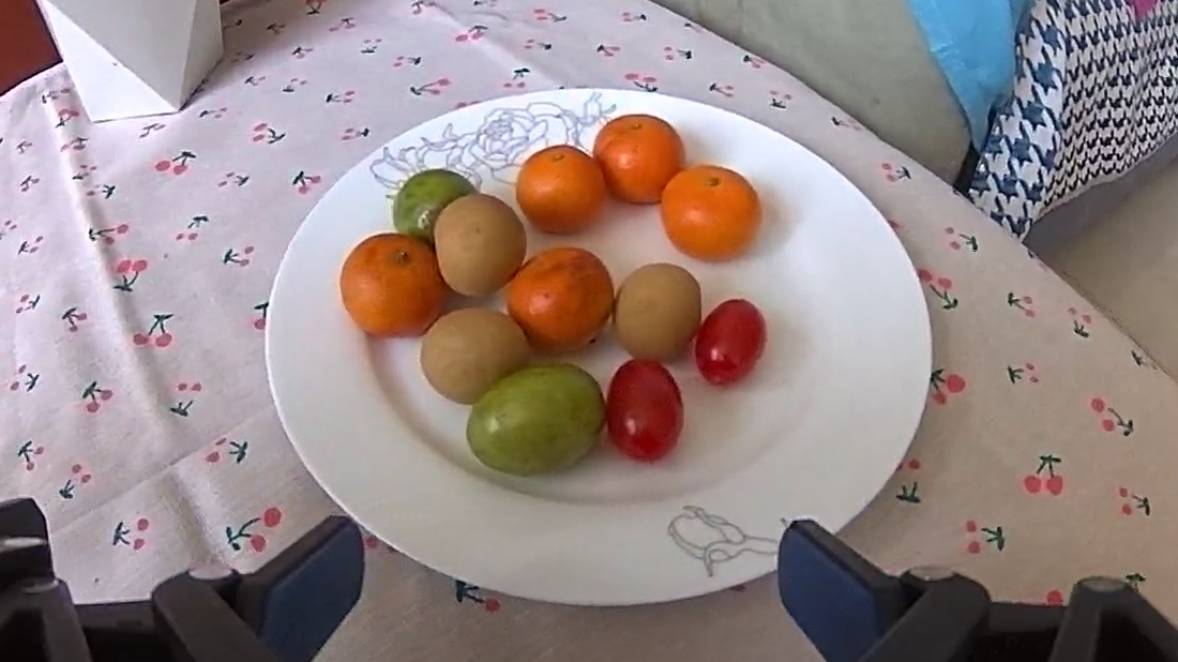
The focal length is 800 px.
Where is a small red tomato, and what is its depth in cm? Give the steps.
Position in the image: (643, 408)
Opposite edges: (645, 360), (645, 461)
Size in the image = 461 - 360 = 101 px
Real size ≈ 2.7 cm
Depth = focal length · real size / size in the image = 800 · 2.7 / 101 = 21.4 cm
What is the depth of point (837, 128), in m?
0.314
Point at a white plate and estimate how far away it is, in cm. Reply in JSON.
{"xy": [815, 433], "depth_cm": 21.5}
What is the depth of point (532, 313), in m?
0.221
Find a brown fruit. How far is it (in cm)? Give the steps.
Position in the image: (482, 239)
Opposite edges: (473, 195), (489, 294)
Size in the image = √((489 - 473)² + (294 - 195)²) = 100 px
Real size ≈ 2.9 cm
Depth = focal length · real size / size in the image = 800 · 2.9 / 100 = 23.2 cm
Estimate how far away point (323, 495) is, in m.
0.209
